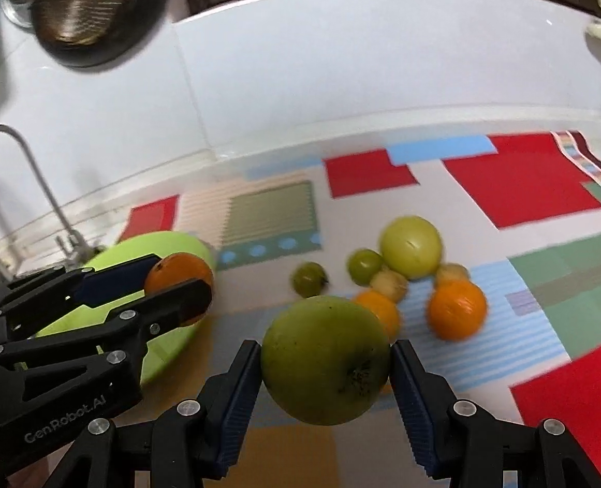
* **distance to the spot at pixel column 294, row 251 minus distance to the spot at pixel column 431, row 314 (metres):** 0.112
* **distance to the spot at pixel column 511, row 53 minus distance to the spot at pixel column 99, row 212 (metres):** -0.122
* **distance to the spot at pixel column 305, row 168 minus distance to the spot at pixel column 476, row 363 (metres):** 0.241
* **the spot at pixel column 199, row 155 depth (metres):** 0.427
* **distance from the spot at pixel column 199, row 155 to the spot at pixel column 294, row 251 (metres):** 0.229
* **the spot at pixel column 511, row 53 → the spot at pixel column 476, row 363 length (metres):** 0.437
